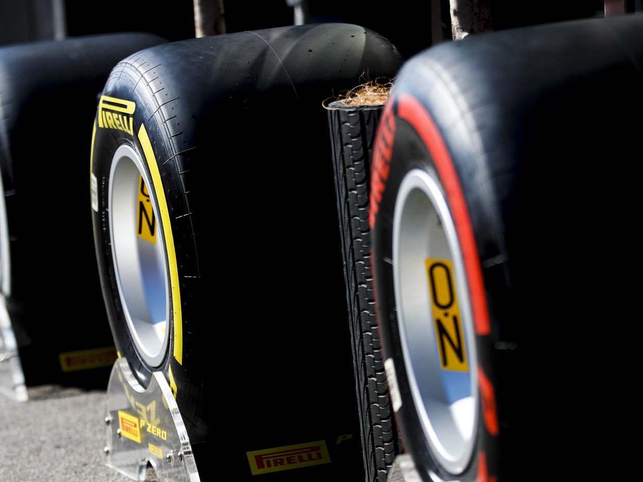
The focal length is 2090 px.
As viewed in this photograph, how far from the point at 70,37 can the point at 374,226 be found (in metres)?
7.13

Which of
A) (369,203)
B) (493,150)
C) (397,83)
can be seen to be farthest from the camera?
(369,203)

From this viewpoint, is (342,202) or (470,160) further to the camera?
(342,202)

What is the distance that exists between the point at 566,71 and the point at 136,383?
300cm

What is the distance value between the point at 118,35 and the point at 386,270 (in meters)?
3.90

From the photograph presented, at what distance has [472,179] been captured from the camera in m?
3.36

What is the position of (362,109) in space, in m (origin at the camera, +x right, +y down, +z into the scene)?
(0.09, -0.29, 4.55)

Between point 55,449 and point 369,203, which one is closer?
point 369,203

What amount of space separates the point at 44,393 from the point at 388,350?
370 centimetres

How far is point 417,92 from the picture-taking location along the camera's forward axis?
12.2 ft

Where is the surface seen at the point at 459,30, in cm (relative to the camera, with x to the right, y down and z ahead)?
(33, -50, 493)

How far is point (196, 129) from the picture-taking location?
524 cm

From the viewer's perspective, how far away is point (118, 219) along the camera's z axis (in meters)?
6.28

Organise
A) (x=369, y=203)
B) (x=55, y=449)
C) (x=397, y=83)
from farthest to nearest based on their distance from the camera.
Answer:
(x=55, y=449)
(x=369, y=203)
(x=397, y=83)

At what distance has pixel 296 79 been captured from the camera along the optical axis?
17.6ft

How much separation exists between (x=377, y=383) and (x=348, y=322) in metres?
0.45

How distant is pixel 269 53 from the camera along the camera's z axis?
18.0ft

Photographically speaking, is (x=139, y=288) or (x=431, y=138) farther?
(x=139, y=288)

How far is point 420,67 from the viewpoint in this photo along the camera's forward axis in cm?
376

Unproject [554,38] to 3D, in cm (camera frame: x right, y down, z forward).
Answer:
(40, -35, 357)

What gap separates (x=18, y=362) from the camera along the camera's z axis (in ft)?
25.8

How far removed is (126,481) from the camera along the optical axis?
6147 mm

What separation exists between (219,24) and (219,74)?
7.36 feet
